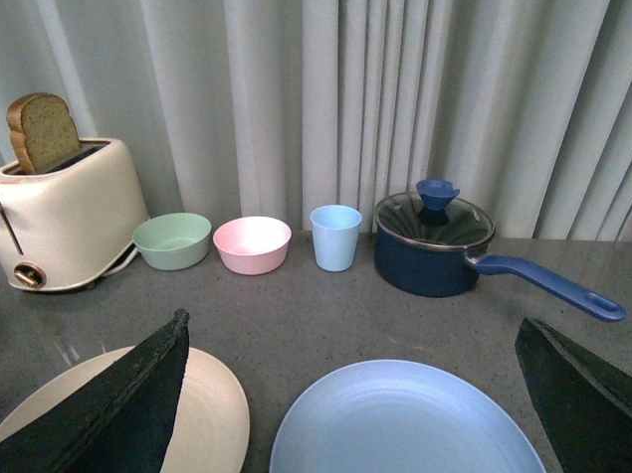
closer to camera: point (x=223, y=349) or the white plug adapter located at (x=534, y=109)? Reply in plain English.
I'd need a view that shows the white plug adapter, and this one doesn't.
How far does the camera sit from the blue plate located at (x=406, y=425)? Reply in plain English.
Depth: 37.2 centimeters.
